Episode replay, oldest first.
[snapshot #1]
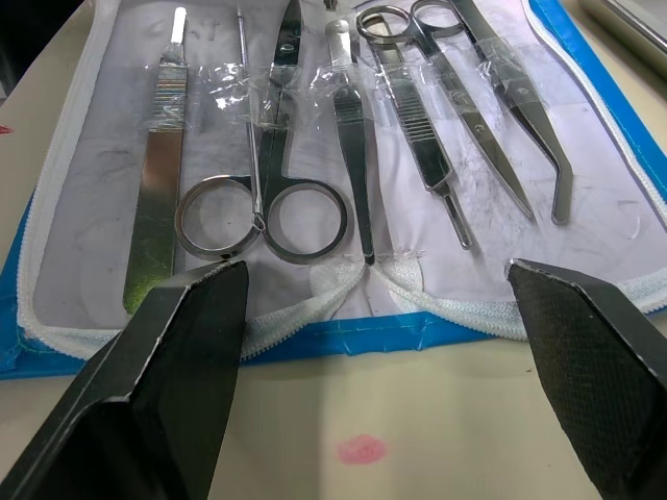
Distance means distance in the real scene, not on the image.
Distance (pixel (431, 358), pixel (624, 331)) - 1.5 inches
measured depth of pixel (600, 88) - 5.7 inches
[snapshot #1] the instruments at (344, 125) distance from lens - 4.9 inches
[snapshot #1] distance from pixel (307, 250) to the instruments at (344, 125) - 1.7 inches
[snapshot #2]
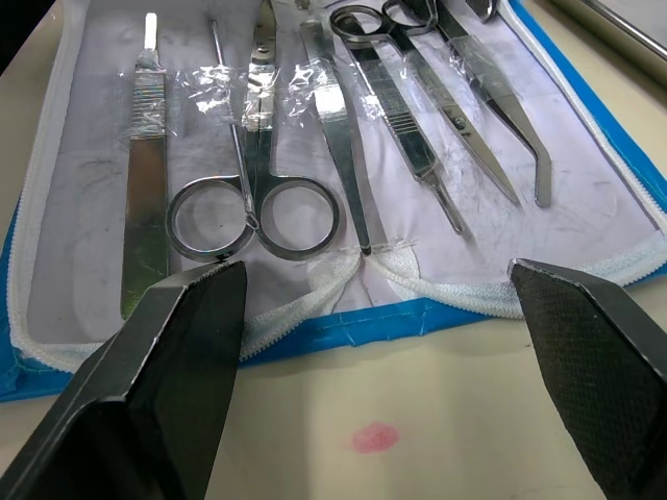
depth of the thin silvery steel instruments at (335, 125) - 4.9 inches
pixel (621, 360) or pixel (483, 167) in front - Pixel (621, 360)
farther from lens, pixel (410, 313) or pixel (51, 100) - Pixel (51, 100)
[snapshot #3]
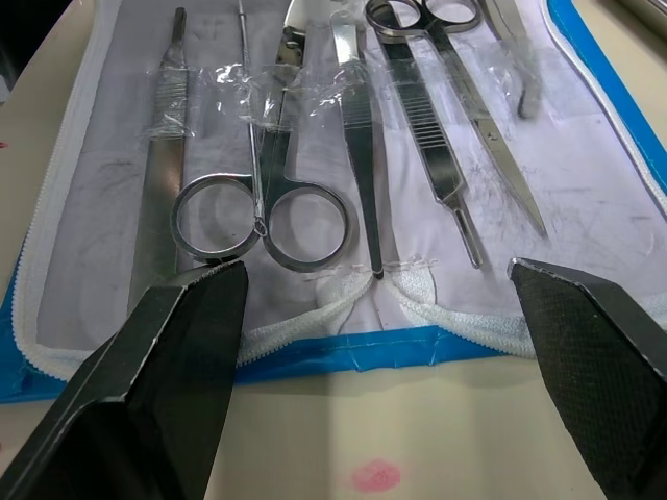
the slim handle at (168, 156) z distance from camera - 4.7 inches
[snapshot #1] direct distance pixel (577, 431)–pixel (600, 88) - 4.8 inches
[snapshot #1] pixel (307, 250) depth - 4.1 inches
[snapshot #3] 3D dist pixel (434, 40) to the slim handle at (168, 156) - 3.9 inches
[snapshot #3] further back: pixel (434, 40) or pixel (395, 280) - Pixel (434, 40)
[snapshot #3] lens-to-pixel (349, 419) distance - 3.3 inches
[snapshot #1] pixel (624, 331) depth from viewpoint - 2.5 inches
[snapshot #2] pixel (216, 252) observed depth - 4.0 inches
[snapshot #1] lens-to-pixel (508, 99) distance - 5.3 inches
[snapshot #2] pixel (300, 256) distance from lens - 4.1 inches
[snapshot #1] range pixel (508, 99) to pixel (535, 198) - 1.6 inches
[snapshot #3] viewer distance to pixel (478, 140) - 4.7 inches
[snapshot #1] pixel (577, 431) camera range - 3.0 inches
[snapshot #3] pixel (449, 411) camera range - 3.4 inches
